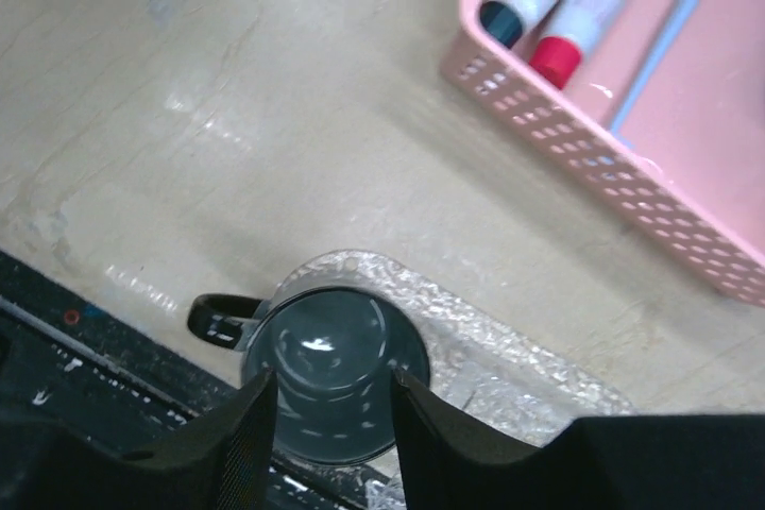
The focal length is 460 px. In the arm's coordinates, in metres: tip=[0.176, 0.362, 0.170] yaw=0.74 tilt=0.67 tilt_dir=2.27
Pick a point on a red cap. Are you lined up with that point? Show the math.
Red cap: at (557, 57)
Spot straight below the gripper: (326, 300)
Error right in the image ≈ 0.134 m
Error up in the image ≈ 0.146 m
Image right, in the arm's axes = (cos(yaw), sin(yaw)) = (cos(0.74), sin(0.74)) = (0.738, 0.674)
Image up, in the arm's axes = (-sin(yaw), cos(yaw)) = (-0.674, 0.738)
Move = error right * image right + error up * image up = 0.134 * (0.738, 0.674) + 0.146 * (-0.674, 0.738) = (0.000, 0.198) m
Goal = tip + move = (0.176, 0.362) + (0.000, 0.198) = (0.176, 0.560) m
Length of the move = sqrt(0.000^2 + 0.198^2) = 0.198 m
Lined up (within 0.02 m)? 0.198 >= 0.02, so no
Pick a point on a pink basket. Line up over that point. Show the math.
Pink basket: at (692, 112)
Spot straight below the gripper: (326, 300)
Error right in the image ≈ 0.245 m
Error up in the image ≈ 0.124 m
Image right, in the arm's axes = (cos(yaw), sin(yaw)) = (cos(0.74), sin(0.74)) = (0.738, 0.674)
Image up, in the arm's axes = (-sin(yaw), cos(yaw)) = (-0.674, 0.738)
Move = error right * image right + error up * image up = 0.245 * (0.738, 0.674) + 0.124 * (-0.674, 0.738) = (0.097, 0.257) m
Goal = tip + move = (0.176, 0.362) + (0.097, 0.257) = (0.273, 0.619) m
Length of the move = sqrt(0.097^2 + 0.257^2) = 0.275 m
Lined up to begin with (within 0.02 m)? 0.275 >= 0.02, so no
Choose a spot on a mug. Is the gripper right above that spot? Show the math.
Mug: at (332, 403)
Spot straight below the gripper: (326, 300)
Error right in the image ≈ 0.001 m
Error up in the image ≈ -0.046 m
Image right, in the arm's axes = (cos(yaw), sin(yaw)) = (cos(0.74), sin(0.74)) = (0.738, 0.674)
Image up, in the arm's axes = (-sin(yaw), cos(yaw)) = (-0.674, 0.738)
Move = error right * image right + error up * image up = 0.001 * (0.738, 0.674) + (-0.046) * (-0.674, 0.738) = (0.032, -0.033) m
Goal = tip + move = (0.176, 0.362) + (0.032, -0.033) = (0.208, 0.329) m
Length of the move = sqrt(0.032^2 + (-0.033)^2) = 0.046 m
Lined up (within 0.02 m)? 0.046 >= 0.02, so no
